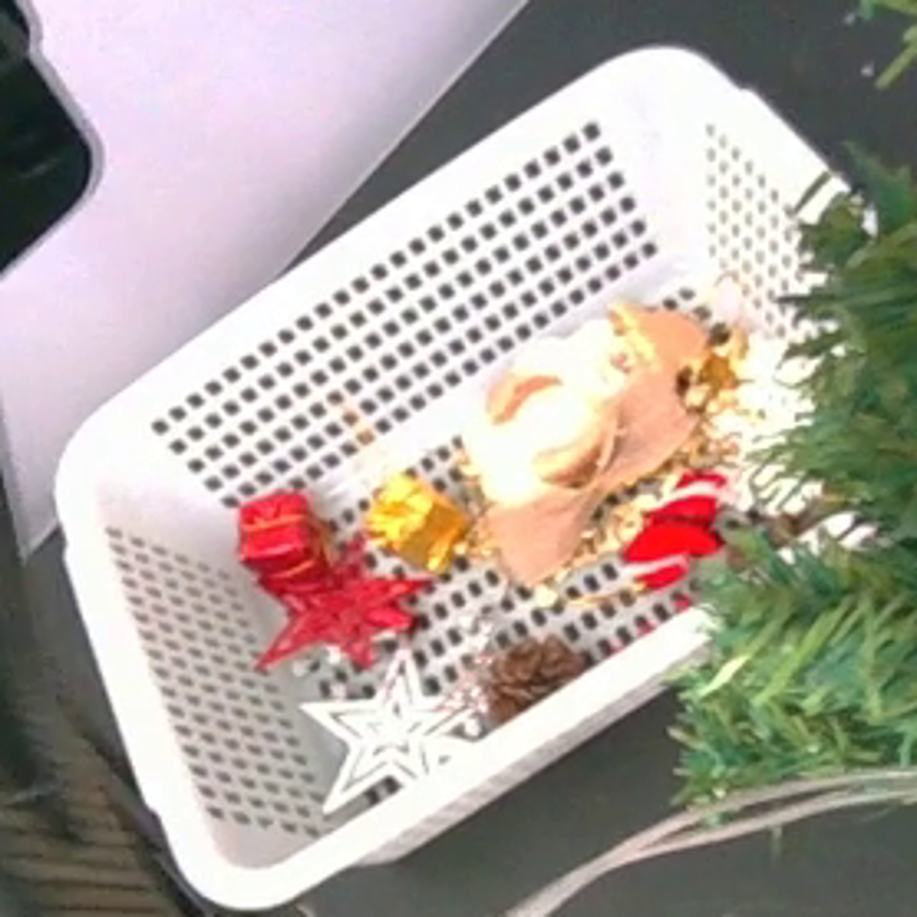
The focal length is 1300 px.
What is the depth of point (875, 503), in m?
0.192
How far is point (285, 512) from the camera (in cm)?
62.1
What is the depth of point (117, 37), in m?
0.665
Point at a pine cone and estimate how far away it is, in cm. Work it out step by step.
Position in the image: (526, 671)
Edges: (487, 698), (567, 646)
Size in the image = sqrt((567 - 487)^2 + (698 - 646)^2) = 95 px
Actual size: about 4.0 cm
Depth = focal length * actual size / size in the image = 1300 * 4.0 / 95 = 54.7 cm
